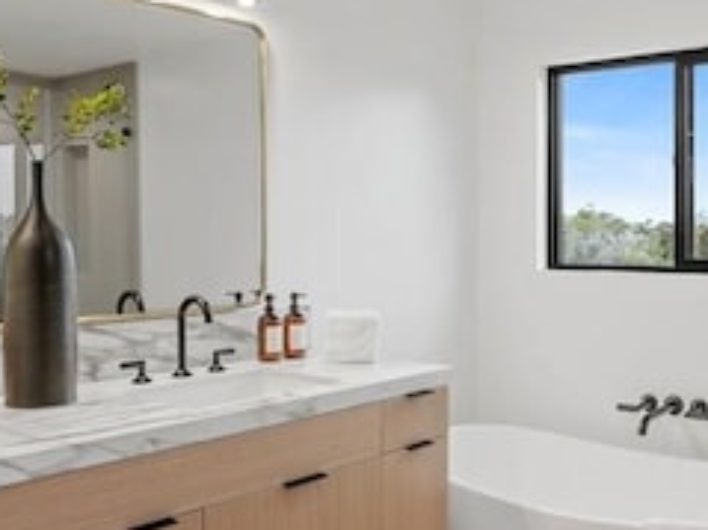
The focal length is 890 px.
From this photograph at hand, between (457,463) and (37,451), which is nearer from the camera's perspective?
(37,451)

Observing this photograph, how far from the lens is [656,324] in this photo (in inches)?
138

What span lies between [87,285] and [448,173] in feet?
5.85

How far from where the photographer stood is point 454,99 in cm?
398

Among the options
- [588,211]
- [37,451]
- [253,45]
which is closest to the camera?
[37,451]

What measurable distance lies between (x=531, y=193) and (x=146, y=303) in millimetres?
1834

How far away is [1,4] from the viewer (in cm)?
250

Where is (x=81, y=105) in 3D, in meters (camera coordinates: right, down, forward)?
(-0.77, -0.46, 2.68)

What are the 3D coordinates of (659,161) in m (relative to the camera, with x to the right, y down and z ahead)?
(1.30, -0.44, 3.64)

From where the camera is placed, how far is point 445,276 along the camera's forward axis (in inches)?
155

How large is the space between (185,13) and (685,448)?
2.46 meters

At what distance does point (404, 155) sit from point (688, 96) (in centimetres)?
120

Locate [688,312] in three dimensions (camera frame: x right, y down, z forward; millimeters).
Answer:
(1340, 188, 3416)

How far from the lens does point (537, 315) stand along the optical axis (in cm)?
390

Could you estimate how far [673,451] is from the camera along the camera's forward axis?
346cm

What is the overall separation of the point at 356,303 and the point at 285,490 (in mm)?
1236

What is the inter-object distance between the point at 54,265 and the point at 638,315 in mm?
2282

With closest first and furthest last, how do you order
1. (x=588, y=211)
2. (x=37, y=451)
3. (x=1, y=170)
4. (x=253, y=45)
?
(x=37, y=451) < (x=1, y=170) < (x=253, y=45) < (x=588, y=211)

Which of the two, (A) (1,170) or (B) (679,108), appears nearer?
(A) (1,170)

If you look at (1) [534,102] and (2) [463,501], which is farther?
(1) [534,102]

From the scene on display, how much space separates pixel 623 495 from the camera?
3.38 m

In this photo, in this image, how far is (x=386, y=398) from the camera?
267cm

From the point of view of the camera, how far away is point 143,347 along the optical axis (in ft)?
9.35
